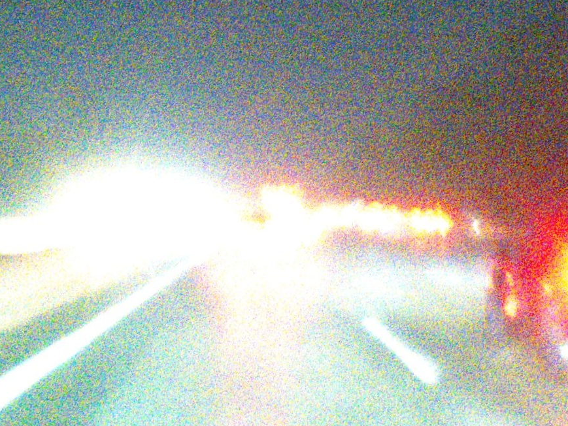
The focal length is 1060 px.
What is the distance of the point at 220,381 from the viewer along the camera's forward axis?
399 inches

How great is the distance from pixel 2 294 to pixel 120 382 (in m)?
5.60

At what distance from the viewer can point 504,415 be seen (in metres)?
8.41

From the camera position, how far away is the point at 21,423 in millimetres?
7944

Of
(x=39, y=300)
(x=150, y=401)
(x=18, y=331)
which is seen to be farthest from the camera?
(x=39, y=300)

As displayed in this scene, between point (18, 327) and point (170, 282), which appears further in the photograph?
point (170, 282)

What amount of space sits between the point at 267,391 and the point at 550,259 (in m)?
3.29

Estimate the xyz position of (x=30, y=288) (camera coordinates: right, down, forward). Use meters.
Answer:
(-3.96, 1.12, 16.44)

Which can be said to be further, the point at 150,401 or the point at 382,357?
the point at 382,357

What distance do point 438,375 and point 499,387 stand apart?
76 centimetres

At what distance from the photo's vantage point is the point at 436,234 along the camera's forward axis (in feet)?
239

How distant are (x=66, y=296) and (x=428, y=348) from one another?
7934 mm

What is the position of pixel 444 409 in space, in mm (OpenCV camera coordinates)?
(1338, 1554, 8775)

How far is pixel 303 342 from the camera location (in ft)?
44.9

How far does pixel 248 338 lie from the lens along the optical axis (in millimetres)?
13625

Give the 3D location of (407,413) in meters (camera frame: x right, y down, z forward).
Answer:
(1.01, 1.56, 8.58)

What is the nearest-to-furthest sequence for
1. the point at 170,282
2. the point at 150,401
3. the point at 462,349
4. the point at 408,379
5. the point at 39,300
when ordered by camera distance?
the point at 150,401
the point at 408,379
the point at 462,349
the point at 39,300
the point at 170,282

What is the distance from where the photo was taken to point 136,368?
10.8m

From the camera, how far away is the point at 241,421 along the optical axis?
816 cm

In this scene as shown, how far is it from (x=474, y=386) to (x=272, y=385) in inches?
74.5

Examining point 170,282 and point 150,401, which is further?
point 170,282

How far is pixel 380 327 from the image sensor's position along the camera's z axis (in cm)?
1516

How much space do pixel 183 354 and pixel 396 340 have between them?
295 centimetres
